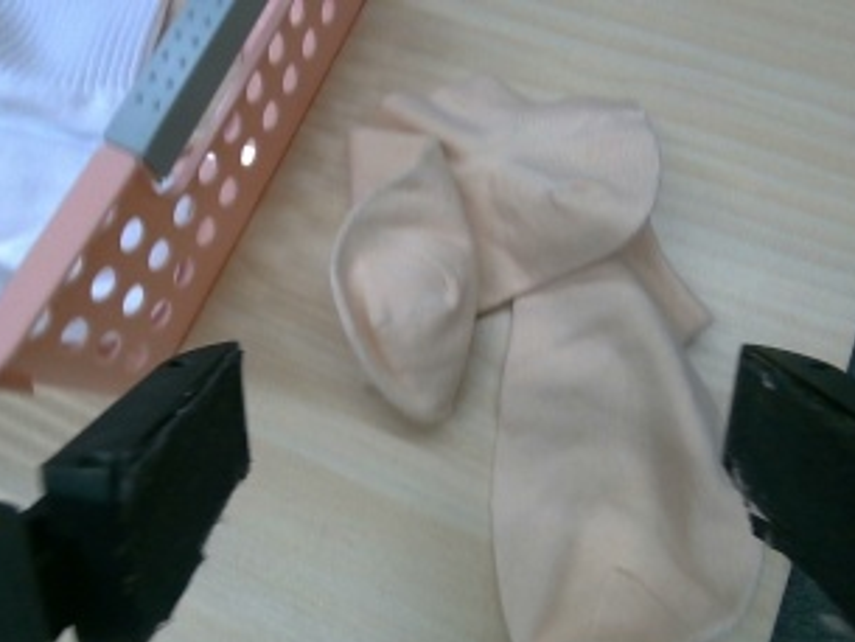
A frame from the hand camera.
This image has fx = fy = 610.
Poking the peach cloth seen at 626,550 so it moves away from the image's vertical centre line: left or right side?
Left

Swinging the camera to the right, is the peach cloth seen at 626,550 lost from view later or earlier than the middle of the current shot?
Later

